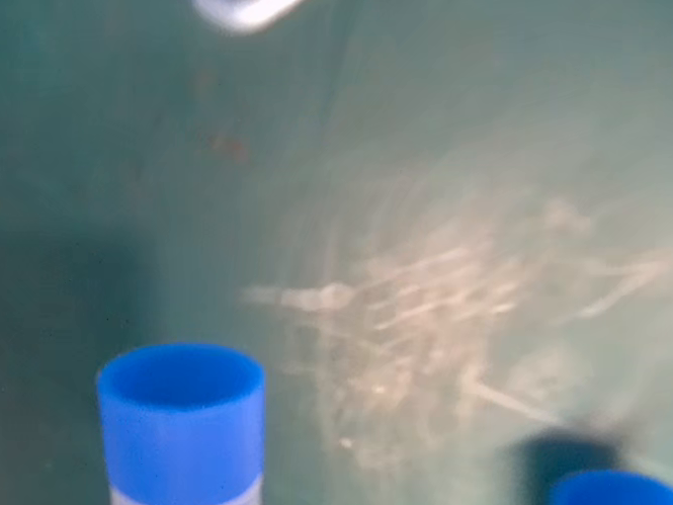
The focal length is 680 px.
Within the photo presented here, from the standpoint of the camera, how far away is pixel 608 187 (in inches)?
3.47

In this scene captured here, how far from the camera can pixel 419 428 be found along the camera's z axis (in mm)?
92

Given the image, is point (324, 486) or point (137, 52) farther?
point (324, 486)

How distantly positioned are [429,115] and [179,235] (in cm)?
3.0

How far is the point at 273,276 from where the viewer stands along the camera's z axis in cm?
8.2

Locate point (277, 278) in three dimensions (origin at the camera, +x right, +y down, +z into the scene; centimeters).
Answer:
(-0.8, 0.3, 8.2)

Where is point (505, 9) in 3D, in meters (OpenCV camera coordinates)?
(0.016, -0.023, 0.079)

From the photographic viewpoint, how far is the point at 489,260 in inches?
3.44

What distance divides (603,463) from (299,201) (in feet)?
0.182

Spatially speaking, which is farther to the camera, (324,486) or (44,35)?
(324,486)

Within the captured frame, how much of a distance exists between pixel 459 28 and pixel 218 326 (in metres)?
0.040

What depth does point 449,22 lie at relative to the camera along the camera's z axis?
0.078 m

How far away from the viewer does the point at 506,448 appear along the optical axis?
0.096m

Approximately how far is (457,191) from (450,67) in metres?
0.013

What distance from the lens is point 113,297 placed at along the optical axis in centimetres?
7.8

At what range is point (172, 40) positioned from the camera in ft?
0.236

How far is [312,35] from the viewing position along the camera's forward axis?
7.5 cm

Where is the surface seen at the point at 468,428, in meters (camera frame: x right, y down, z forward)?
(0.016, 0.022, 0.094)
